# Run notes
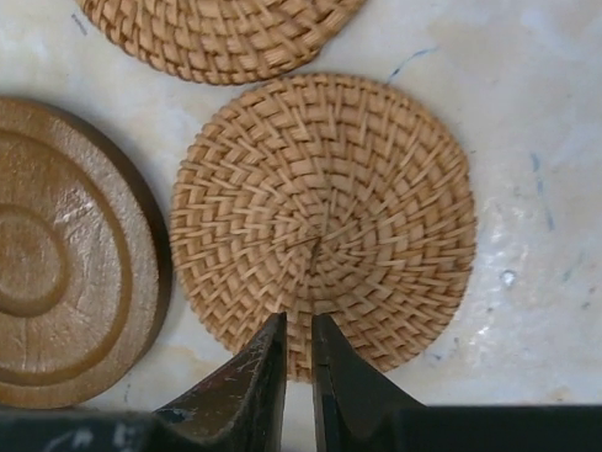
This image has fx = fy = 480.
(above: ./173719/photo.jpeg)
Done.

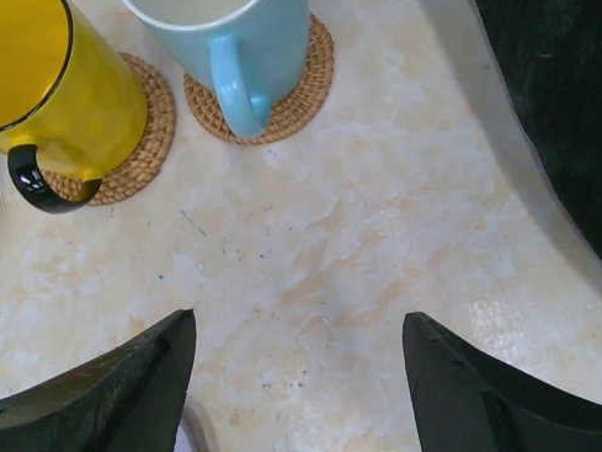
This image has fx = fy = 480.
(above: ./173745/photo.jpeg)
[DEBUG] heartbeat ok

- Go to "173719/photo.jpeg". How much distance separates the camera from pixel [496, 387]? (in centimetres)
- ~15.7 centimetres
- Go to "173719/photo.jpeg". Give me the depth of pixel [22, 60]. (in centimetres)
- ~16.1 centimetres
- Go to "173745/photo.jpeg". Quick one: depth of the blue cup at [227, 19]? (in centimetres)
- ~20.2 centimetres
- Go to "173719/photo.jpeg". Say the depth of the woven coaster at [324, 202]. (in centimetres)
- ~15.2 centimetres
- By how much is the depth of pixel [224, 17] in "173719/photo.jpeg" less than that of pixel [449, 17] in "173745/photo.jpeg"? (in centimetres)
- 15.8 centimetres
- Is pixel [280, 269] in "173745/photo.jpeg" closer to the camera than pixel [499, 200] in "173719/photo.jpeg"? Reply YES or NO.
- NO
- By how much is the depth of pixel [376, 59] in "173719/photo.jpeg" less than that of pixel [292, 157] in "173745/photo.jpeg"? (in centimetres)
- 15.8 centimetres
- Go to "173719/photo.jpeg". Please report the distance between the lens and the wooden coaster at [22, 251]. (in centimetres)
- ~16.9 centimetres
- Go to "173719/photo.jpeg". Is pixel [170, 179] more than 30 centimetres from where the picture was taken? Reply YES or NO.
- NO
